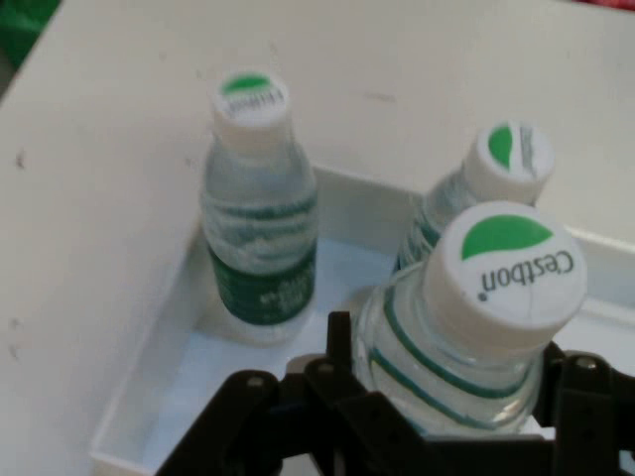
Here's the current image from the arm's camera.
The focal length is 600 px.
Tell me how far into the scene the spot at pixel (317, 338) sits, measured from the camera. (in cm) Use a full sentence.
Measured from the camera, the spot at pixel (317, 338) is 39.1 cm away.
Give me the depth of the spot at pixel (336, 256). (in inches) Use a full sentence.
Looking through the camera, the spot at pixel (336, 256) is about 16.7 in away.
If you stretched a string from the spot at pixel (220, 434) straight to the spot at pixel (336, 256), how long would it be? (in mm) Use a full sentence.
Measured in 3D, the distance from the spot at pixel (220, 434) to the spot at pixel (336, 256) is 314 mm.
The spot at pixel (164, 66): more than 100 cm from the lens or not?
no
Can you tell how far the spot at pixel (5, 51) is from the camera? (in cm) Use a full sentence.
Measured from the camera, the spot at pixel (5, 51) is 70.4 cm away.
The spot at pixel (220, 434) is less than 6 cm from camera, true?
no
